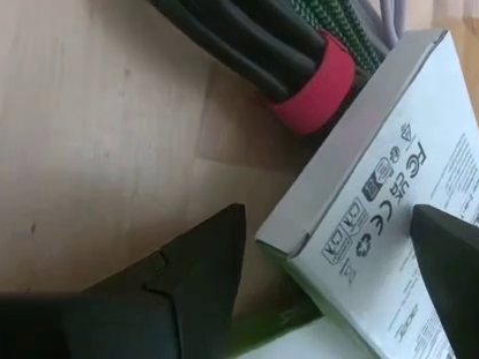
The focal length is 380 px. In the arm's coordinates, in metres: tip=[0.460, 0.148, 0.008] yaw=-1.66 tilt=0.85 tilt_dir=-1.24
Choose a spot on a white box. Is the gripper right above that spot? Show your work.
White box: at (397, 209)
Where the gripper would land: (331, 217)
Gap right in the image ≈ 0.002 m
Gap up in the image ≈ 0.005 m
Image right, in the arm's axes = (cos(yaw), sin(yaw)) = (cos(-1.66), sin(-1.66)) = (-0.089, -0.996)
Image up, in the arm's axes = (-sin(yaw), cos(yaw)) = (0.996, -0.089)
Move = gap right × image right + gap up × image up = 0.002 × (-0.089, -0.996) + 0.005 × (0.996, -0.089) = (0.005, -0.002) m
Target = tip + move = (0.460, 0.148) + (0.005, -0.002) = (0.465, 0.146) m
Distance to move = √(0.005² + (-0.002)²) = 0.005 m
Lined up (within 0.02 m)? 0.005 < 0.02, so yes
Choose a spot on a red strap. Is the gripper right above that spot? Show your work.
Red strap: at (315, 95)
Where the gripper would land: (331, 217)
Gap right in the image ≈ -0.015 m
Gap up in the image ≈ 0.034 m
Image right, in the arm's axes = (cos(yaw), sin(yaw)) = (cos(-1.66), sin(-1.66)) = (-0.089, -0.996)
Image up, in the arm's axes = (-sin(yaw), cos(yaw)) = (0.996, -0.089)
Move = gap right × image right + gap up × image up = -0.015 × (-0.089, -0.996) + 0.034 × (0.996, -0.089) = (0.035, 0.012) m
Target = tip + move = (0.460, 0.148) + (0.035, 0.012) = (0.495, 0.160) m
Distance to move = √(0.035² + 0.012²) = 0.037 m
Lined up (within 0.02 m)? 0.037 ≥ 0.02, so no
